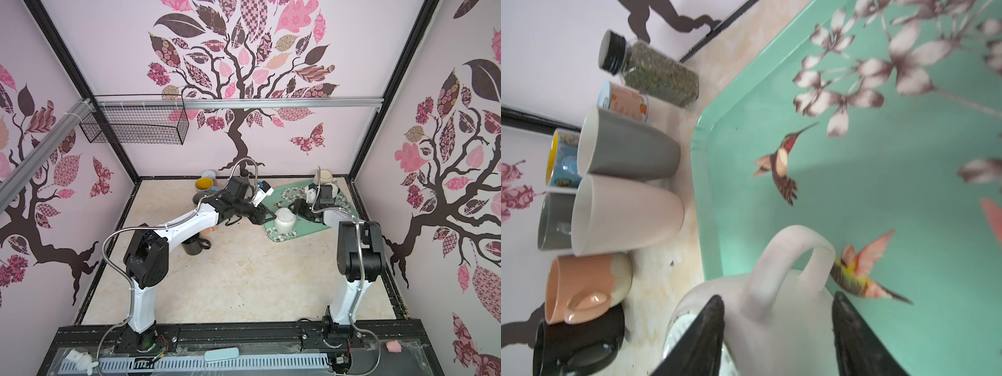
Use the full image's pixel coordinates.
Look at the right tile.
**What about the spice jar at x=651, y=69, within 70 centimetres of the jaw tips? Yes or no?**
Yes.

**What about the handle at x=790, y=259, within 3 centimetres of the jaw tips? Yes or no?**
Yes.

